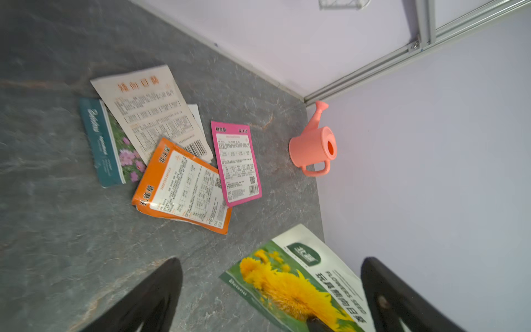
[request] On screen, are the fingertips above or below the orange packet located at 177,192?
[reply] below
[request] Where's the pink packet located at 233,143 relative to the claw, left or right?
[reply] left
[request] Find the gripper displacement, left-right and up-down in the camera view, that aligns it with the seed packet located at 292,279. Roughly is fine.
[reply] right 2 centimetres, then down 8 centimetres
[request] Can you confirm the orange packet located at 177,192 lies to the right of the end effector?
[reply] nope
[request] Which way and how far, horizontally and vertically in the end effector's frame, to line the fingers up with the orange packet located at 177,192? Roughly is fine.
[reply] left 15 centimetres, then down 9 centimetres
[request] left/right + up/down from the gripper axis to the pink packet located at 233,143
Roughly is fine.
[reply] left 8 centimetres, then down 7 centimetres
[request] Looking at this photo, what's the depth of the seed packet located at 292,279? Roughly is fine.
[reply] 18 centimetres
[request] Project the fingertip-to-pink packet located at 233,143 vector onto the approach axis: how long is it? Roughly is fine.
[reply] 34 centimetres
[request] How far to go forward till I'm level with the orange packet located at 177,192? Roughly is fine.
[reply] 19 centimetres
